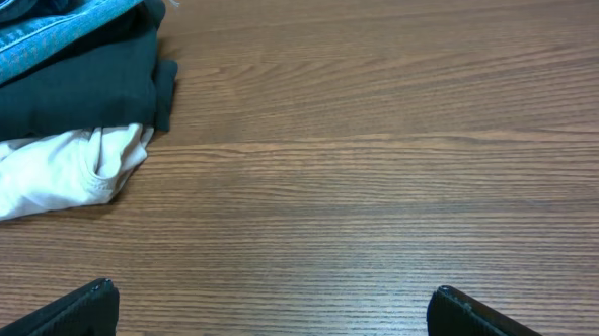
To be level with the black fabric at (104,86), the gripper must still advance 20 centimeters.
The white cloth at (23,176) sits 25 centimeters from the camera.
In the camera picture, the jaws need to travel toward the black fabric at (104,86) by going up.
Seen from the wrist camera, the white cloth is offset from the fingertips by 19 centimeters left.
To line up with the black fabric at (104,86), the gripper must shift left.
